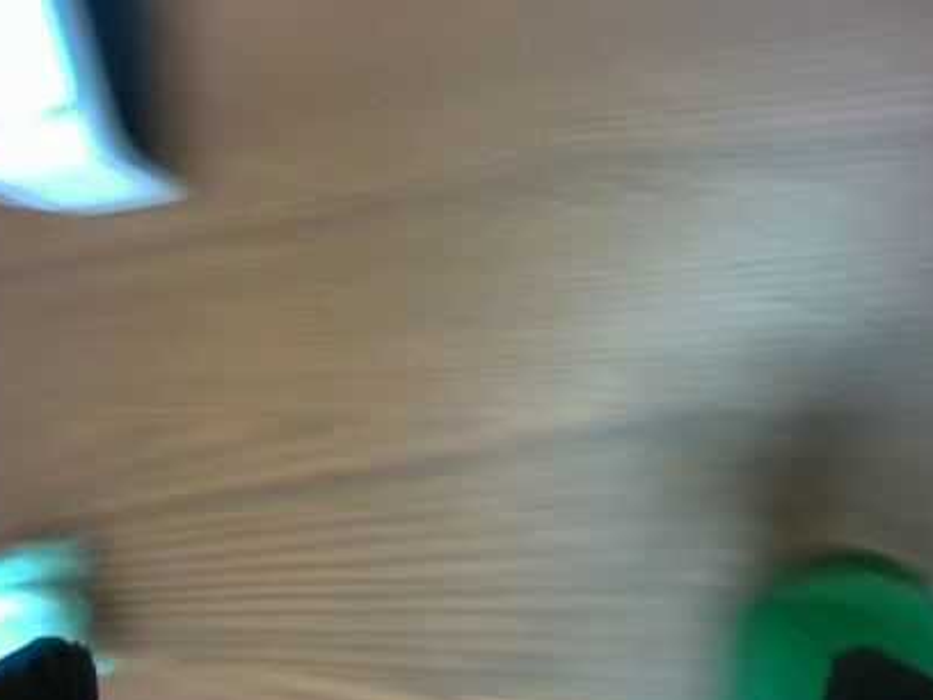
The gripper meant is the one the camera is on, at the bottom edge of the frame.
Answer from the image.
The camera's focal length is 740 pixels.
[request] How big is the sideways gap from the hand to the green lid at x=849, y=602, and which way?
[reply] 98 millimeters to the right.
[request] Along the gripper's forward direction, how far do the fingertips have left to the green lid at x=849, y=602?
[reply] About 83 millimeters along the axis.
